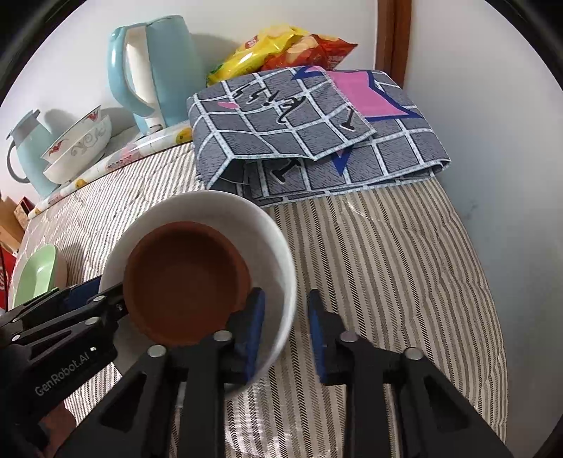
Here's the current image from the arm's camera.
nearest to cam (the surface at [342, 333]|the surface at [162, 254]) ... the surface at [342, 333]
closest between the surface at [293, 353] and the surface at [240, 187] ... the surface at [293, 353]
the surface at [326, 102] observed depth ... 7.8 inches
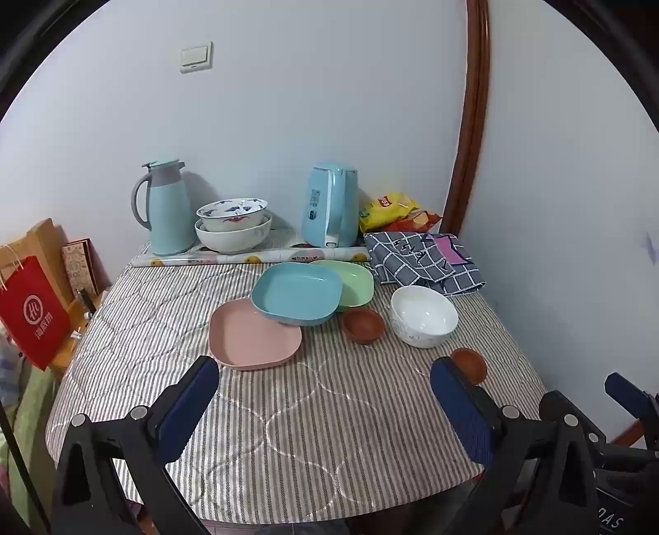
nearest to cam (the surface at [510, 113]|the surface at [258, 372]) ... the surface at [258, 372]
closest between the surface at [278, 485] and the surface at [309, 306] ... the surface at [278, 485]
the surface at [308, 139] observed depth ... 23.4 inches
